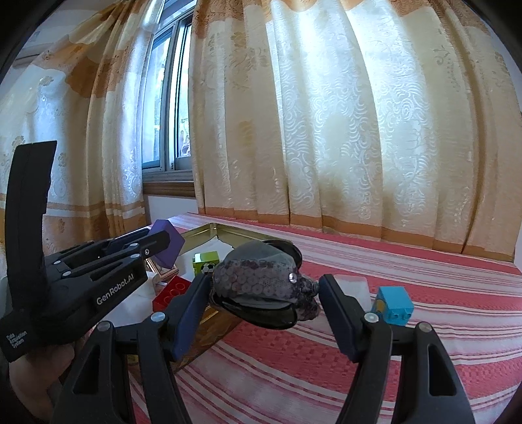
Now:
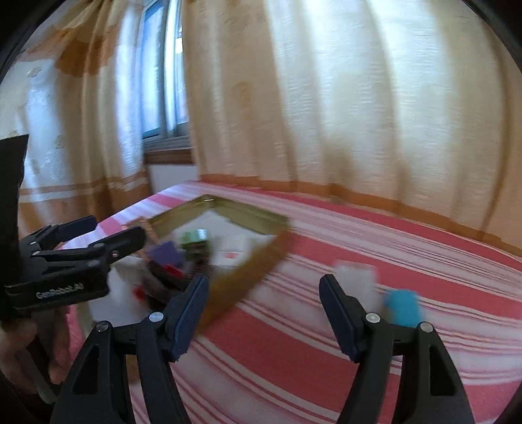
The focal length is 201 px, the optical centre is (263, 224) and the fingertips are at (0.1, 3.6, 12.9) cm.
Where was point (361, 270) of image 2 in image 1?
[354, 283]
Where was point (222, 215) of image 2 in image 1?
[224, 242]
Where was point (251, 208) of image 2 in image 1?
[255, 234]
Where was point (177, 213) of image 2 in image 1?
[183, 240]
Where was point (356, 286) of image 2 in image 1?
[352, 292]
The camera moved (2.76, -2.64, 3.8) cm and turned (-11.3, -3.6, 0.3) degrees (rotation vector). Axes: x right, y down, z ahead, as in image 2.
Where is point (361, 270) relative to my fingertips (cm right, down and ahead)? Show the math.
Match in image 1: (354, 283)
Lens distortion: large, but it has little effect on this depth
Corrected for the turn = (354, 283) rotated by (11.3, 3.6, -0.3) degrees = (366, 242)
Shift in y = 242 − 270 = -28 px
Pixels from centre = 242 − 224 = 18 px
Depth = (focal length × move down − pixels from centre × move ahead) ÷ shift = (201 × (-2.64) − 18 × 3.8) ÷ (-28) = (-530.64 − 68.4) ÷ (-28) = -599.04 ÷ (-28) = 21.4 cm
Right of the camera ≈ 11.6 cm
Down from the camera ≈ 5.5 cm
Offset = (right, down, depth) − fingertips = (11.6, 5.5, 21.4) − (0.1, 3.6, 12.9) = (11.5, 1.9, 8.5) cm
Would closing now pinch that exact spot? no
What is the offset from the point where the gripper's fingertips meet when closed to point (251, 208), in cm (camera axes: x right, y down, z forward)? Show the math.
Match in image 1: (255, 234)
Lens distortion: small
Corrected for the turn = (255, 234) rotated by (11.3, 3.6, -0.3) degrees = (268, 194)
Shift in x = 268 − 251 = 17 px
Pixels from centre = 268 − 263 = 5 px
Depth = (focal length × move right − pixels from centre × move ahead) ÷ shift = (201 × 2.76 − 5 × 3.8) ÷ 17 = (554.76 − 19) ÷ 17 = 535.76 ÷ 17 = 31.5 cm
Right of the camera = (x − centre x) × depth ÷ focal length = (251 − 263) × 31.5 ÷ 201 = -1.9 cm
Down from the camera = (y − centre y) × depth ÷ focal length = (208 − 224) × 31.5 ÷ 201 = -2.5 cm
Offset = (right, down, depth) − fingertips = (-1.9, -2.5, 31.5) − (0.1, 3.6, 12.9) = (-2.0, -6.1, 18.6) cm
Would closing now pinch that exact spot? no
